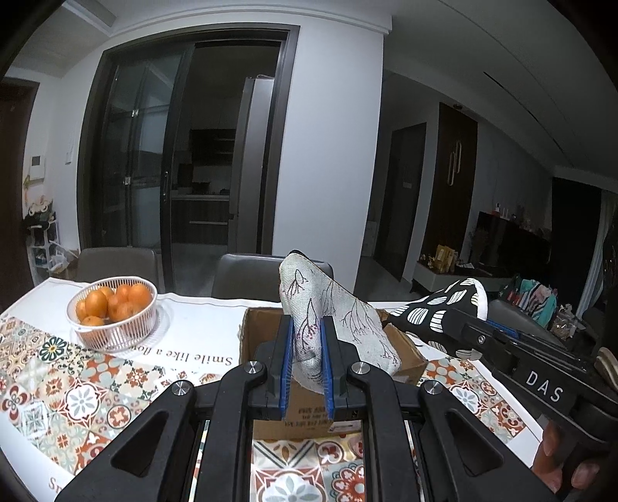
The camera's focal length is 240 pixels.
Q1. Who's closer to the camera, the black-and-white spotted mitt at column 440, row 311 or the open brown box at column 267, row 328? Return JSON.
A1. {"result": "black-and-white spotted mitt"}

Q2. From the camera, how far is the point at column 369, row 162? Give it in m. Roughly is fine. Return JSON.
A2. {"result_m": 1.38}

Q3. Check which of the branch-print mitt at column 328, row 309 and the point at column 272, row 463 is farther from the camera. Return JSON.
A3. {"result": "point at column 272, row 463"}

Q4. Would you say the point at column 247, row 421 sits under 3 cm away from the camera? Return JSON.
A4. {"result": false}

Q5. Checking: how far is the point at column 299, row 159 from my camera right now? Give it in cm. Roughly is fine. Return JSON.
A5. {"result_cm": 132}

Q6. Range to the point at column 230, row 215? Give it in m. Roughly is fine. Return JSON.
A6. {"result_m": 1.64}

